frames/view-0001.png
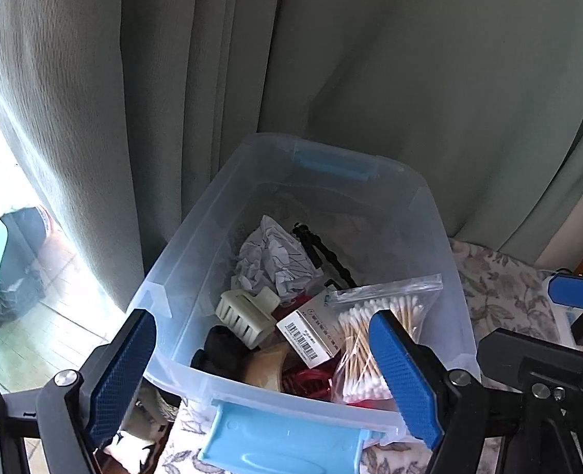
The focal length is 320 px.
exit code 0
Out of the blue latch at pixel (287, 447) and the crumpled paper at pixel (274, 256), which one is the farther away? It would be the crumpled paper.
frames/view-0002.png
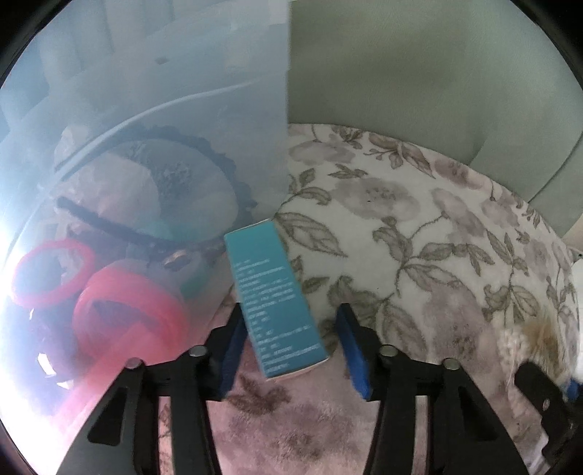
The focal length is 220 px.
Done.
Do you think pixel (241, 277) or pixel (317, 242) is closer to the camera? It's pixel (241, 277).
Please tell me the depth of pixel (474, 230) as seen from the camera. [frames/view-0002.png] Approximately 5.3in.
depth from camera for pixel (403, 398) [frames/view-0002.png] Somewhere near 2.0in.
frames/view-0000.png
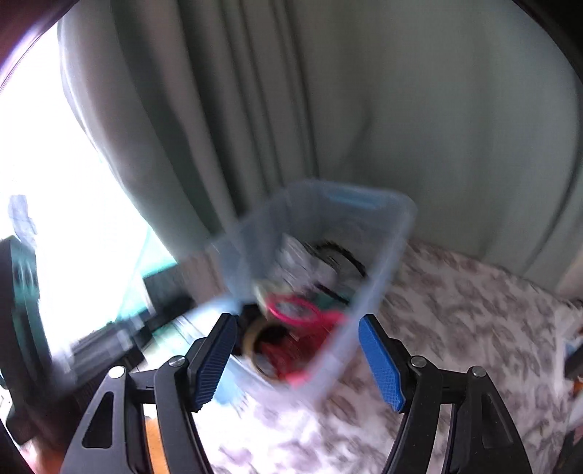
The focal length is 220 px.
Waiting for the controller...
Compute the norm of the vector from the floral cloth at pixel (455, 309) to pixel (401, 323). I get 3.8in.
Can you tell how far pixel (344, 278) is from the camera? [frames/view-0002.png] 5.0in, roughly.
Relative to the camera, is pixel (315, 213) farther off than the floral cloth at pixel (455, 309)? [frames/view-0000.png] Yes.
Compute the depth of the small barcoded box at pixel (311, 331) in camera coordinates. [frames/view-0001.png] Its depth is about 8.5in.
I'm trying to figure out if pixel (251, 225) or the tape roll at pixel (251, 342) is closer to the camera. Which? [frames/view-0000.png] The tape roll at pixel (251, 342) is closer.
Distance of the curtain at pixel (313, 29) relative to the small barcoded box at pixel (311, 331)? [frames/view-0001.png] The distance is about 11.5in.
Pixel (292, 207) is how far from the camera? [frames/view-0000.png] Approximately 14.9in.
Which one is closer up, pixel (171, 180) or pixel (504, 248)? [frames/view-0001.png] Pixel (171, 180) is closer to the camera.
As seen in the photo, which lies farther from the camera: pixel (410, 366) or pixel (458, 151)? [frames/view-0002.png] Pixel (458, 151) is the more distant one.
